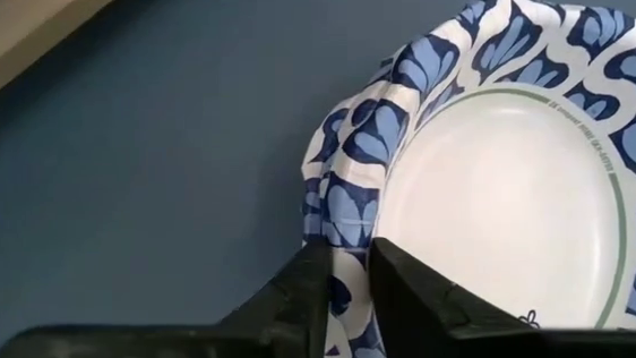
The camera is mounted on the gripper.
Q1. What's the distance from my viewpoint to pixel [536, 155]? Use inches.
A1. 6.8 in

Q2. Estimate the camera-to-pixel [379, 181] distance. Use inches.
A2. 4.1 in

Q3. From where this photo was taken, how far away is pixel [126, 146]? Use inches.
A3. 6.5 in

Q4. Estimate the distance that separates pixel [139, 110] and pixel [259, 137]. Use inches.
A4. 2.2 in

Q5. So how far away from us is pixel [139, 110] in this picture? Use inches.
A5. 6.6 in

